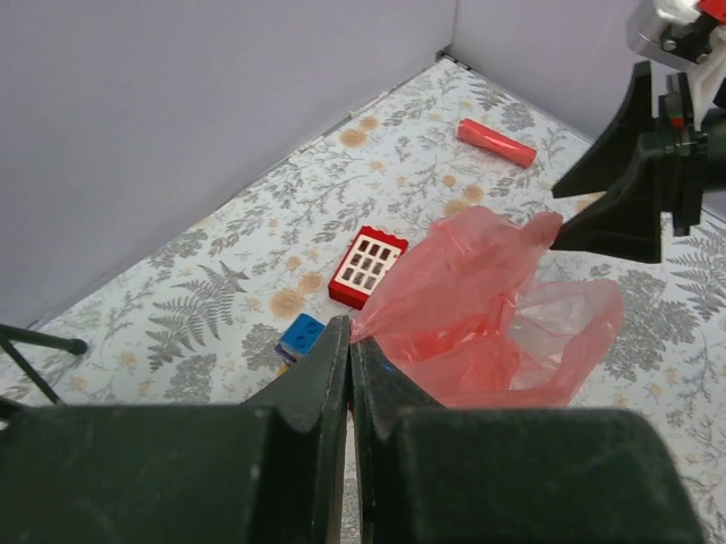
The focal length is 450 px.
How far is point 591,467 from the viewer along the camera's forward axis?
0.031 meters

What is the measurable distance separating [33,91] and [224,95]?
198 mm

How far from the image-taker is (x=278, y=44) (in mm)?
543

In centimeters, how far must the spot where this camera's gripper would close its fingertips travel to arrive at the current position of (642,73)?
31.1

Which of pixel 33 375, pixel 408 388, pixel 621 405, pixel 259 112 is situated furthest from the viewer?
pixel 259 112

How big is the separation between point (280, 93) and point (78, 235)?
30.7 centimetres

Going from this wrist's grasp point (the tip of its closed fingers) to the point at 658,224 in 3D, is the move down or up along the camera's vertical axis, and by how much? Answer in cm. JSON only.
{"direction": "up", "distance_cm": 5.4}

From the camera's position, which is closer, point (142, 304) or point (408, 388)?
point (408, 388)

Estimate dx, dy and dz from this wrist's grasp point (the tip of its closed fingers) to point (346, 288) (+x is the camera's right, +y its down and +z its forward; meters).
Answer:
(-0.007, -0.004, 0.367)

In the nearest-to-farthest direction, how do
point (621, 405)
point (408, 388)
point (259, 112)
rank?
1. point (408, 388)
2. point (621, 405)
3. point (259, 112)

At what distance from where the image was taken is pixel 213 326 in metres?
0.531

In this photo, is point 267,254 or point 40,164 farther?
point 267,254

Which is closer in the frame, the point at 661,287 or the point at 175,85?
the point at 175,85

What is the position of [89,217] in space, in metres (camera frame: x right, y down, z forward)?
(-0.301, -0.067, 0.501)

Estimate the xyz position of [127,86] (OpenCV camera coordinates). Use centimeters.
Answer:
(-22.9, -19.2, 44.6)

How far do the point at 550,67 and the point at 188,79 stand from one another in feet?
1.786

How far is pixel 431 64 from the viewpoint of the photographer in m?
0.787

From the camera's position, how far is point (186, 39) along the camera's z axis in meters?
0.459

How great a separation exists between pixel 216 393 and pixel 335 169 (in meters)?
0.351

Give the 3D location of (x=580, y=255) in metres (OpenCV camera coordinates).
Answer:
(0.292, -0.027, 0.571)

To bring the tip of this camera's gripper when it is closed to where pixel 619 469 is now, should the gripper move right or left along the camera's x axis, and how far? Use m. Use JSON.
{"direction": "right", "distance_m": 0.020}

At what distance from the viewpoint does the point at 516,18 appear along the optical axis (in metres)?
0.683

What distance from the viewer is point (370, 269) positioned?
1.730 ft

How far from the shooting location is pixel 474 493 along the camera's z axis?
3.0 centimetres

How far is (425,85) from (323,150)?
0.221m

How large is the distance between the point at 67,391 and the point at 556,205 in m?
0.653

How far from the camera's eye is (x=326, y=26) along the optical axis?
57.8 centimetres
